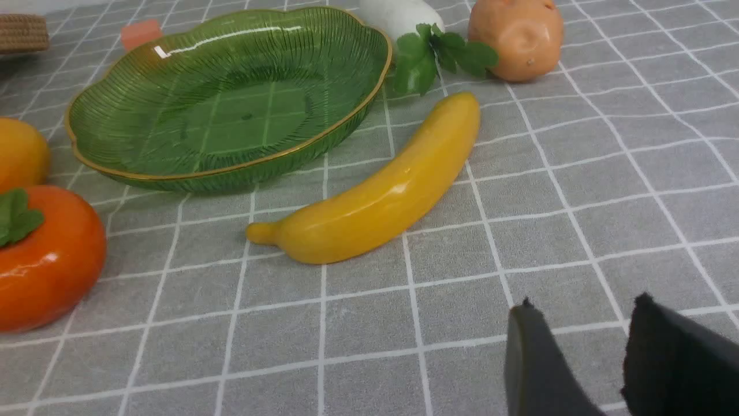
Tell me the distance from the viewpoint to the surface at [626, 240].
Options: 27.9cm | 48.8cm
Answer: 27.9cm
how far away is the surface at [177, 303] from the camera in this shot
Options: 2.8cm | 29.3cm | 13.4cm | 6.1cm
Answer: 29.3cm
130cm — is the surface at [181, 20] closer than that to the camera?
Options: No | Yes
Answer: Yes
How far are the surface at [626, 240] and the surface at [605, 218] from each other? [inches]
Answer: 0.7in
